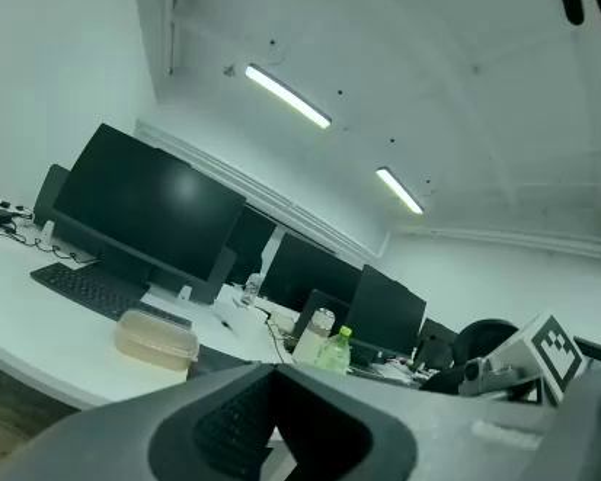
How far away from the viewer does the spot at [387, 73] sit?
Approximately 2138 millimetres

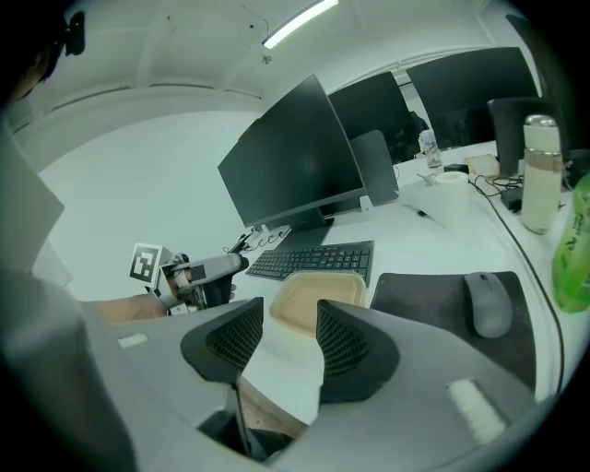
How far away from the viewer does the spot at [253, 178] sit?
Approximately 466 millimetres

